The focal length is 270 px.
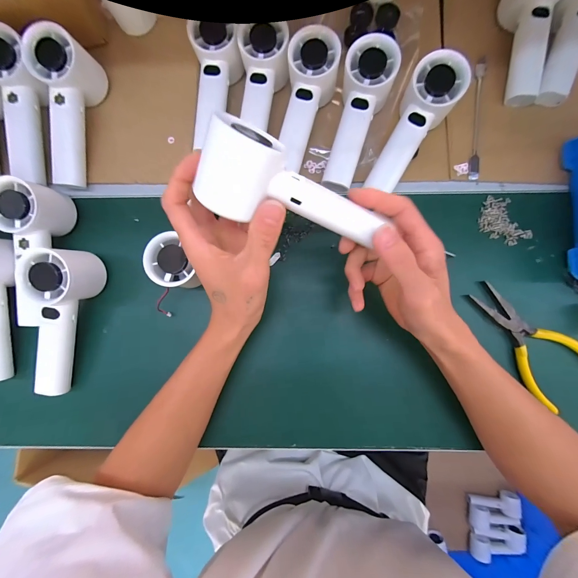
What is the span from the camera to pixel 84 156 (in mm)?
330

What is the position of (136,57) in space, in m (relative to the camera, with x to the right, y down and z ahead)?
(-0.200, -0.303, 0.354)

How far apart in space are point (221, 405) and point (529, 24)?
1.887 feet

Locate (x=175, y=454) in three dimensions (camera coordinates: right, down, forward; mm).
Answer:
(-110, 160, 262)

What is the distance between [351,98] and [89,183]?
33.2cm

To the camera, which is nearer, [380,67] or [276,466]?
[380,67]

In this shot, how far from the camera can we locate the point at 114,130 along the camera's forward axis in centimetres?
35.4

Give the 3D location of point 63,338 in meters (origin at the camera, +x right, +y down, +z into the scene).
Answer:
(-0.245, 0.054, 0.295)

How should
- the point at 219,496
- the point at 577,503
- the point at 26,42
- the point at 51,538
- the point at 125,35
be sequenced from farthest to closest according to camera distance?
1. the point at 219,496
2. the point at 125,35
3. the point at 26,42
4. the point at 577,503
5. the point at 51,538

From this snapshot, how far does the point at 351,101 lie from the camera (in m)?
0.31

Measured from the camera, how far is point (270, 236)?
0.20 metres

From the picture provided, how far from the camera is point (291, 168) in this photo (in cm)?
31.5

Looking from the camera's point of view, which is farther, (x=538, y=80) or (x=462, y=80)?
(x=538, y=80)

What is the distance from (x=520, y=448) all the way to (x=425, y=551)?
13.7cm

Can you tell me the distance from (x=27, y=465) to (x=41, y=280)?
80.6 cm

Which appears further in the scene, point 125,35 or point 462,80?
point 125,35

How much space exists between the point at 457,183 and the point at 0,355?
1.875ft

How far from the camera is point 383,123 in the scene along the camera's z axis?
34.1 centimetres

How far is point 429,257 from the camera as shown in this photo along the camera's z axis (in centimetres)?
21.5

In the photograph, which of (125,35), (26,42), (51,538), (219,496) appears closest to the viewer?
(51,538)

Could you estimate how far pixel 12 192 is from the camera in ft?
0.93

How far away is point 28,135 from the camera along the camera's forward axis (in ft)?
1.03

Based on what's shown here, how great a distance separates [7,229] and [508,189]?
0.57 meters
